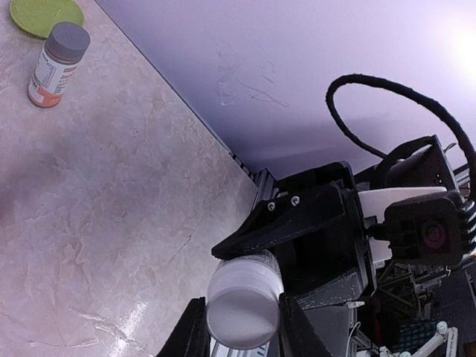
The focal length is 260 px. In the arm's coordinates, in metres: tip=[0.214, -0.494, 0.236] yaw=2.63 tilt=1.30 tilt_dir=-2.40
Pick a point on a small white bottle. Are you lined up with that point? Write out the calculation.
Small white bottle: pixel (245, 288)
Going straight down, the gripper lands at: (242, 308)
Offset right in the image ≈ -0.009 m
Offset up in the image ≈ 0.004 m
Image right, in the arm's axes = (cos(yaw), sin(yaw)) = (cos(2.63), sin(2.63)) = (-0.872, 0.490)
Image up, in the arm's axes = (-sin(yaw), cos(yaw)) = (-0.490, -0.872)
Move = offset right × image right + offset up × image up = -0.009 × (-0.872, 0.490) + 0.004 × (-0.490, -0.872) = (0.006, -0.008) m
Goal = tip + move = (0.214, -0.494) + (0.006, -0.008) = (0.220, -0.502) m
Distance to move = √(0.006² + (-0.008)²) = 0.010 m
Lined up (within 0.02 m)? 0.010 < 0.02, so yes
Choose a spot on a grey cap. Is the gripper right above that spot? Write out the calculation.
Grey cap: pixel (68, 41)
Going straight down, the gripper lands at: (242, 308)
Offset right in the image ≈ -0.151 m
Offset up in the image ≈ 0.235 m
Image right, in the arm's axes = (cos(yaw), sin(yaw)) = (cos(2.63), sin(2.63)) = (-0.872, 0.490)
Image up, in the arm's axes = (-sin(yaw), cos(yaw)) = (-0.490, -0.872)
Move = offset right × image right + offset up × image up = -0.151 × (-0.872, 0.490) + 0.235 × (-0.490, -0.872) = (0.017, -0.279) m
Goal = tip + move = (0.214, -0.494) + (0.017, -0.279) = (0.231, -0.773) m
Distance to move = √(0.017² + (-0.279)²) = 0.280 m
Lined up (within 0.02 m)? 0.280 ≥ 0.02, so no
